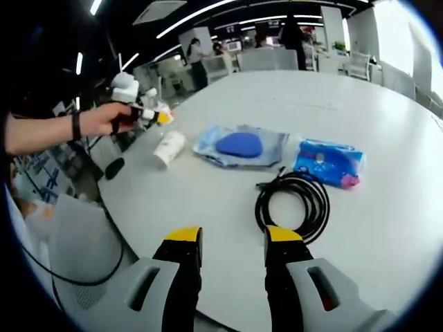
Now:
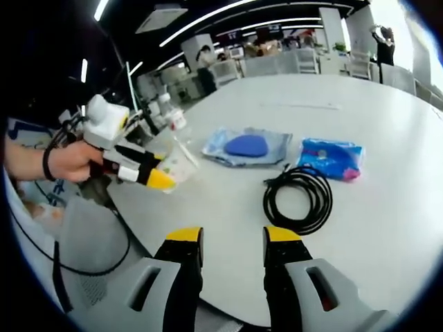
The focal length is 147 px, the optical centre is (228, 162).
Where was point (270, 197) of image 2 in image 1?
[263, 203]
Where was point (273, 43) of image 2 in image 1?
[272, 38]
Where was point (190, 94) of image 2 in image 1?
[184, 86]
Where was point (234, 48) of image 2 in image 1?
[231, 42]
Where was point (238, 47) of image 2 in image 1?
[236, 41]
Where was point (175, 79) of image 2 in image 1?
[171, 71]
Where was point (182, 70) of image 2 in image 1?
[178, 63]
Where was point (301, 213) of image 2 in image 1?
[295, 221]
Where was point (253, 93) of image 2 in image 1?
[249, 88]
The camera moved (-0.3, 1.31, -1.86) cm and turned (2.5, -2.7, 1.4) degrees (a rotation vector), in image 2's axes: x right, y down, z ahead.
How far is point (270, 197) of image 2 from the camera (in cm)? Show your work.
In image 1: (263, 203)
Lens distortion: small
Corrected for the turn = (263, 203) rotated by (-2.5, 2.7, -1.4) degrees = (272, 210)
Disparity in y = 210 - 197 = 13 px
Pixels from centre = 210 - 162 = 48 px
Depth = (focal length · move down - pixels from centre · move ahead) / disparity = (147 · 1.31 - 48 · (-1.86)) / 13 = (192.57 - (-89.28)) / 13 = 281.85 / 13 = 21.7 cm
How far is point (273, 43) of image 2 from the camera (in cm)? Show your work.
In image 1: (272, 38)
Lens distortion: too large to triangulate
Depth by eye ≈ 184.0 cm
